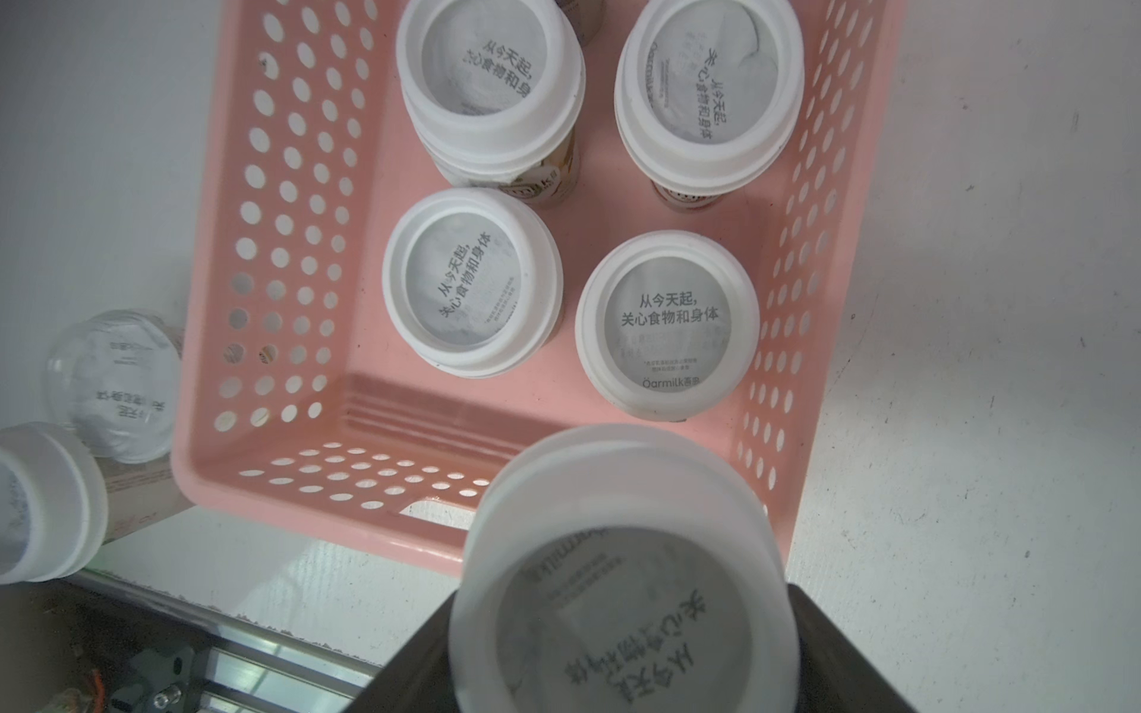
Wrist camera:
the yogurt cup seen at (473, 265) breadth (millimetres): 74
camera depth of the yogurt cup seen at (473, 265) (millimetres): 163
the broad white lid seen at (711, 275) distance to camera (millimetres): 154
